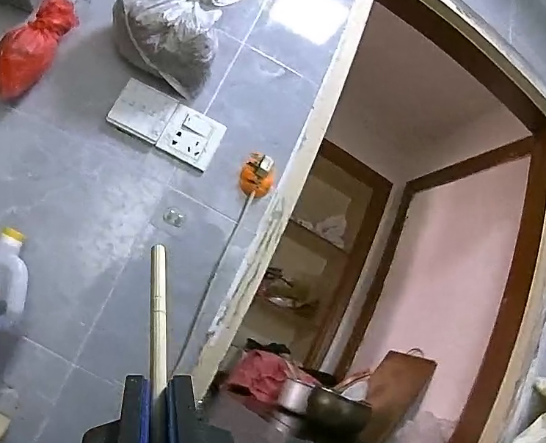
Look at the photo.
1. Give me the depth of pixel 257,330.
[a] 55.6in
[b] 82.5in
[b]
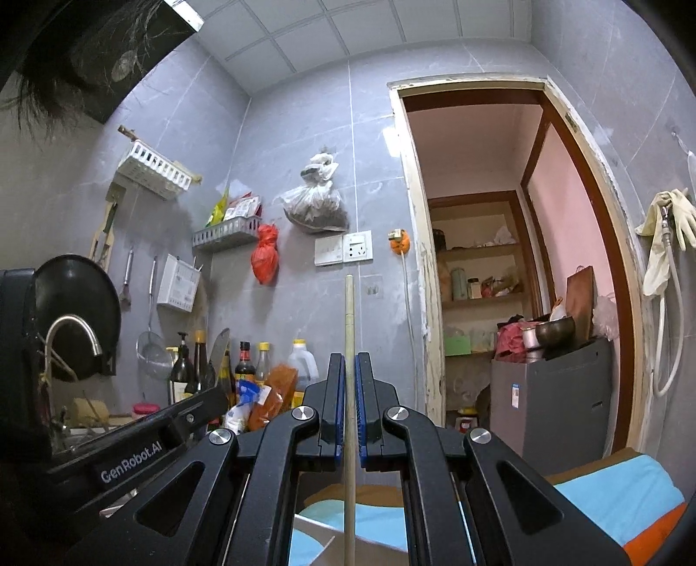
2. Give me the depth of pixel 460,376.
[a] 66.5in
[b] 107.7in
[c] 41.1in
[a]
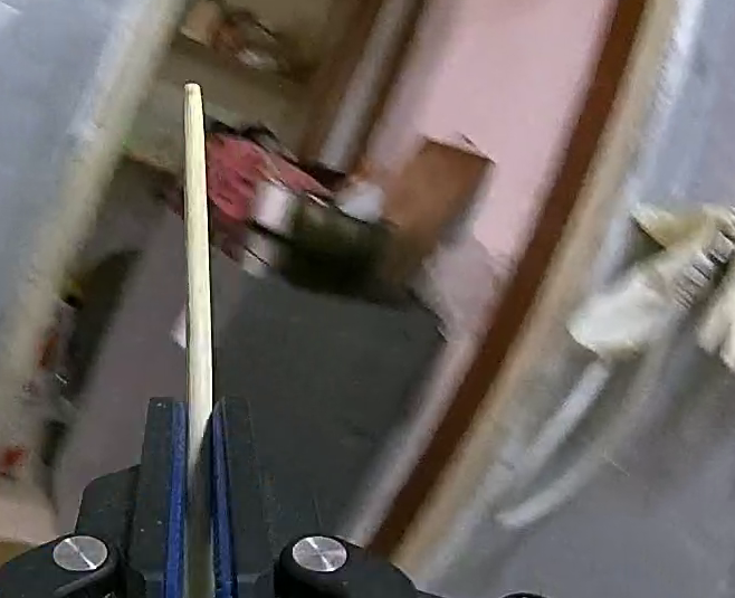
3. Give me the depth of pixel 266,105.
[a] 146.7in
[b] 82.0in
[b]
